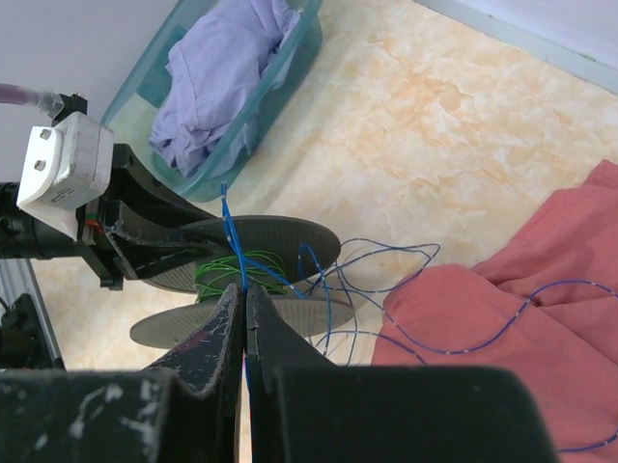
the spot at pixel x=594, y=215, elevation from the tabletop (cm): 2.4
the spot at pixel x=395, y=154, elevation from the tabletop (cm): 0.0
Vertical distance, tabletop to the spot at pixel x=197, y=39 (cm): 9.6
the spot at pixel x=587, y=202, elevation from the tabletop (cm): 2.7
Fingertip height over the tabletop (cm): 30.7
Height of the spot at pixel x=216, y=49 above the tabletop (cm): 8.9
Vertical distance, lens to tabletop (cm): 43.5
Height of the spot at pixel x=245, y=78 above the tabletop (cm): 6.6
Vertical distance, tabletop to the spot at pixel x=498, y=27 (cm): 0.0
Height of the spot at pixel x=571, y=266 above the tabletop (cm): 2.3
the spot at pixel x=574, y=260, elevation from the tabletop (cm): 2.2
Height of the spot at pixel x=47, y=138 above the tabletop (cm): 32.2
